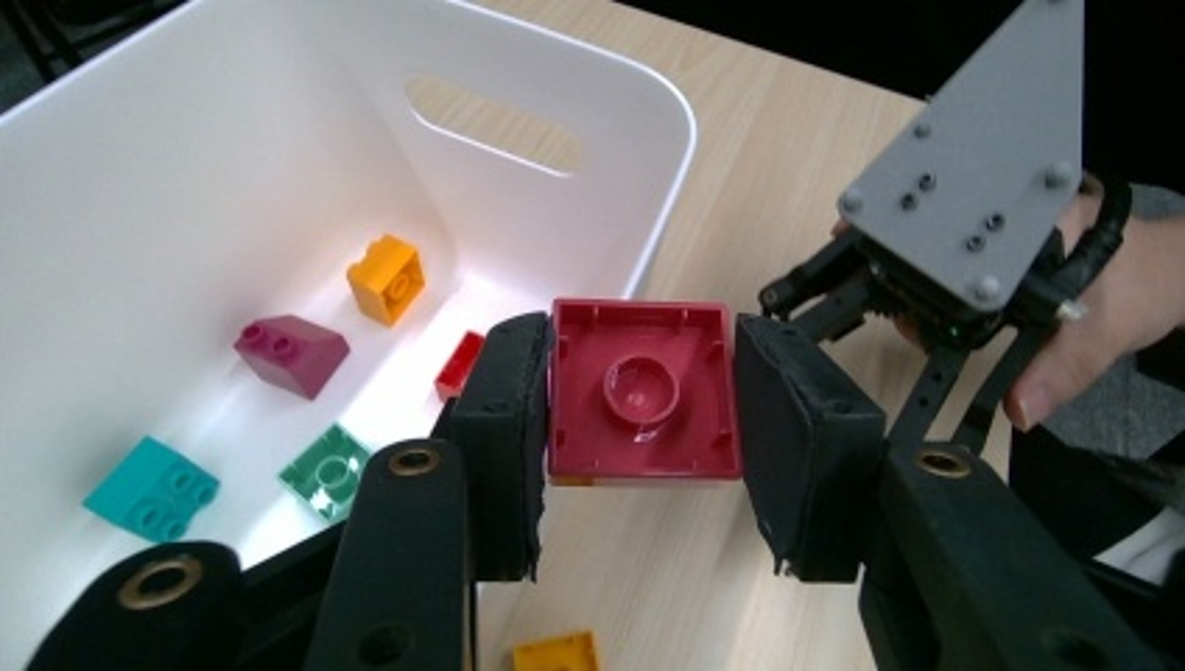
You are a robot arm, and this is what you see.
- I'm trying to figure out the layout here. Is the green brick @ (328, 471) on the left or the right of the white bin @ (658, 107) in the photo?
1: left
2: right
- 1
- Is the teal brick @ (152, 487) sitting left or right of the white bin @ (658, 107) in the photo?
1: left
2: right
- 1
- Left or right: in which direction does the orange brick @ (384, 278) need to move to be horizontally centred, with the camera kept still?
1: left
2: right
- 2
- Which is it for the dark red square brick @ (644, 392) to reach the green brick @ (328, 471): farther from the camera, or closer to it?
1: closer
2: farther
- 2
- In the robot's view, is the orange brick @ (384, 278) wider than 2cm?
1: No
2: Yes
- 2
- hey, quick one: if someone slid the dark red square brick @ (644, 392) over to the orange brick @ (384, 278), would it be getting closer to the camera or farther from it?
1: farther
2: closer
- 1
- To get the dark red square brick @ (644, 392) over to the purple brick @ (292, 350), would it have to go right or left in the image?
1: right
2: left
- 2
- Taking the purple brick @ (292, 350) as the starting point, is the teal brick @ (152, 487) up or down in the frame?
1: up
2: down
- 2
